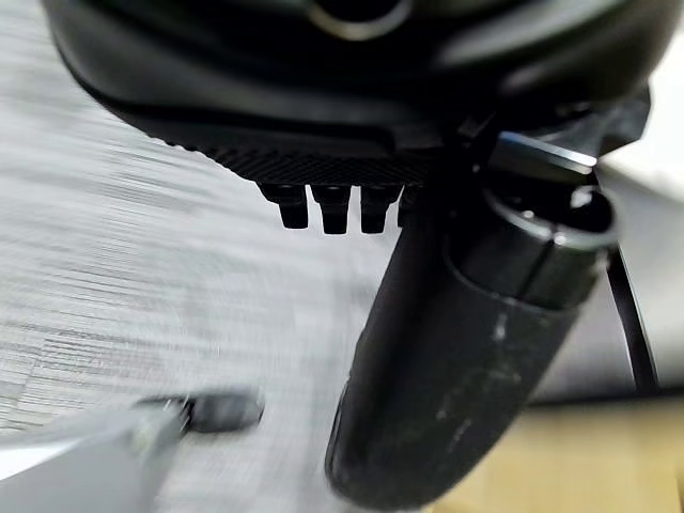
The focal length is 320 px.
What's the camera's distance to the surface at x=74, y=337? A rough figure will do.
Depth: 54 centimeters.

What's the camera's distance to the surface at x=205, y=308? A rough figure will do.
Depth: 61 centimeters.

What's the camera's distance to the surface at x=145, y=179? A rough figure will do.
Depth: 69 centimeters.

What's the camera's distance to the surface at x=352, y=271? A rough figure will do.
Depth: 73 centimeters.

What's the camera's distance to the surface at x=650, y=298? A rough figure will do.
Depth: 87 centimeters.

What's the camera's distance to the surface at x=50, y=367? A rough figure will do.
Depth: 52 centimeters.

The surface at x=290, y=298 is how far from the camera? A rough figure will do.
66 centimeters or so.

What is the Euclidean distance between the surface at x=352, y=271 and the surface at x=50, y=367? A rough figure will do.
Around 55 centimeters.

